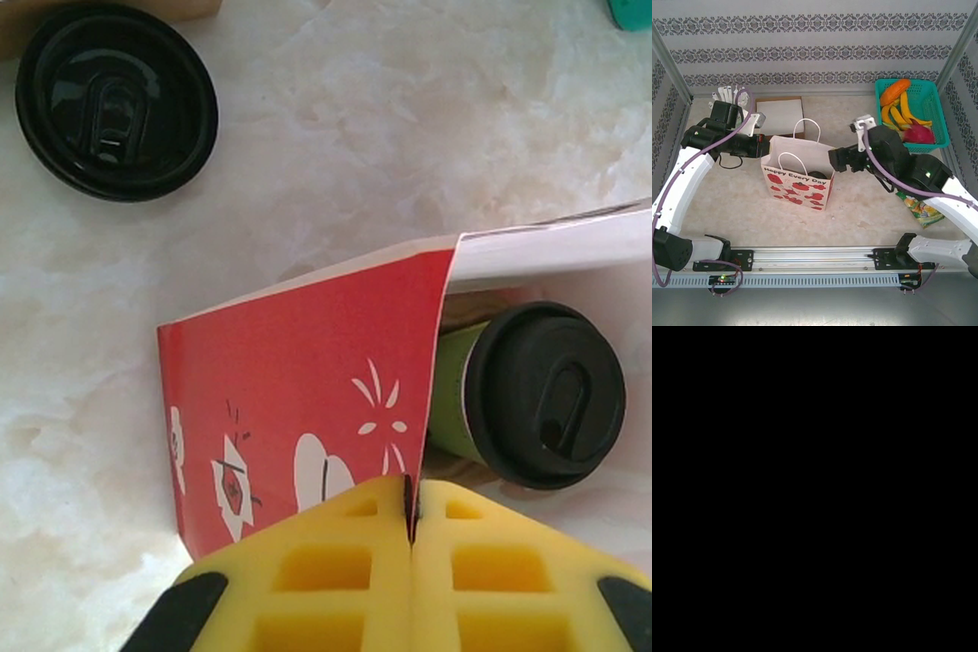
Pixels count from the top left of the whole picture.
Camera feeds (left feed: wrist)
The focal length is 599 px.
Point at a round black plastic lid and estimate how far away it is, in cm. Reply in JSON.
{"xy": [548, 396], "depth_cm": 26.3}
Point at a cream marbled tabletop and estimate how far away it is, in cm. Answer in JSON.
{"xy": [434, 92], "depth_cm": 41.0}
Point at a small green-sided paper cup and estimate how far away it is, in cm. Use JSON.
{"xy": [452, 396], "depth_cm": 27.2}
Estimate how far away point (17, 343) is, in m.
0.28
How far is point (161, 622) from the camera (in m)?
0.06
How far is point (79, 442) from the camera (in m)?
0.29
